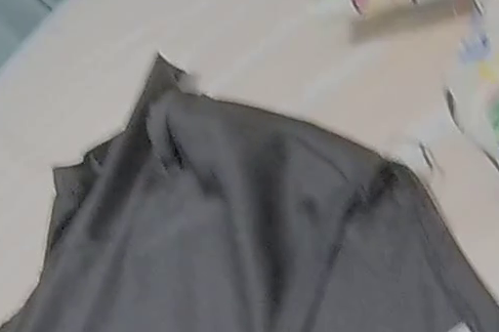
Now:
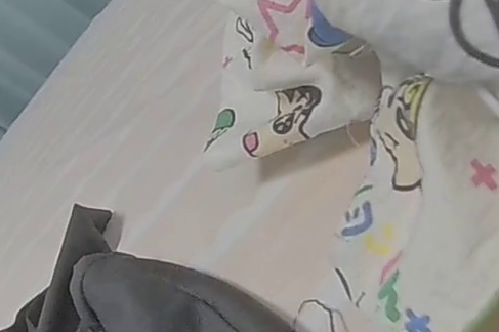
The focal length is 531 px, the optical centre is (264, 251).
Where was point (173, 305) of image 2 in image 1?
[263, 134]
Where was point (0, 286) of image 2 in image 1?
[50, 141]
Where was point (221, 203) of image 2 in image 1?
[311, 60]
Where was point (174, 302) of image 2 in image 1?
[264, 132]
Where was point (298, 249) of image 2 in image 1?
[389, 99]
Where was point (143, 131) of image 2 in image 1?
[223, 3]
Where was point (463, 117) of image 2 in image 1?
out of view
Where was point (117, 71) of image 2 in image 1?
out of view
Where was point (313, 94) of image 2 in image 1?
out of view
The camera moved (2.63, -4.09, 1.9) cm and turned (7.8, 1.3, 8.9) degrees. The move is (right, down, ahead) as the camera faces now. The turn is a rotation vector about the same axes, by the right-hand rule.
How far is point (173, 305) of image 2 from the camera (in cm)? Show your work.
Same point in image 1: (263, 134)
Lens distortion: small
Without the rotation = (263, 134) rotated by (-7.8, -1.3, -8.9) degrees = (239, 210)
Shift in y = 210 - 305 = -95 px
Pixels from centre = 210 - 251 = -41 px
Depth = (focal length * move down - pixels from centre * move ahead) / shift = (531 * (-4.09) - (-41) * 1.9) / (-95) = (-2171.79 - (-77.9)) / (-95) = -2093.89 / (-95) = 22.0 cm
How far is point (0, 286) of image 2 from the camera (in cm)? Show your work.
Same point in image 1: (50, 141)
Lens distortion: too large to triangulate
Depth ≈ 49.9 cm
